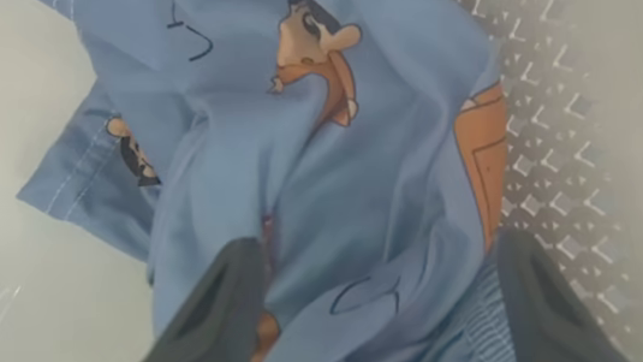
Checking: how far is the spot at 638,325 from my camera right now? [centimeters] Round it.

13

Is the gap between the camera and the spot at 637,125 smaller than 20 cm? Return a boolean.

true

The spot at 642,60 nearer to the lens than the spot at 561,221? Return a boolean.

true

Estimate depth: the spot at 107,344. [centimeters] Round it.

21

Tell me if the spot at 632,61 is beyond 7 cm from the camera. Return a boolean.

true

